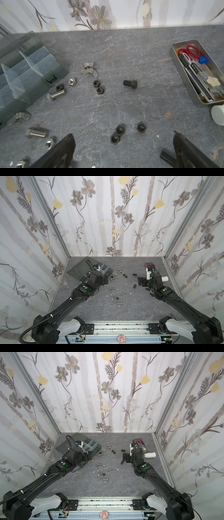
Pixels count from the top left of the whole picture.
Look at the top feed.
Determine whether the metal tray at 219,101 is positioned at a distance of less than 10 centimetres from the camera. No.
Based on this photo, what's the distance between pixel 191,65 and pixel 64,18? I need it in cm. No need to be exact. Approximately 59 centimetres.
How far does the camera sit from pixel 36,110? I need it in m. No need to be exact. Approximately 0.36 metres.
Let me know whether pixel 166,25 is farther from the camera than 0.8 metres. No.
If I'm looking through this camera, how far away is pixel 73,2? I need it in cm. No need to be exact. Approximately 46 centimetres.
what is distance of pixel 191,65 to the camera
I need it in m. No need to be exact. Approximately 0.27 metres.
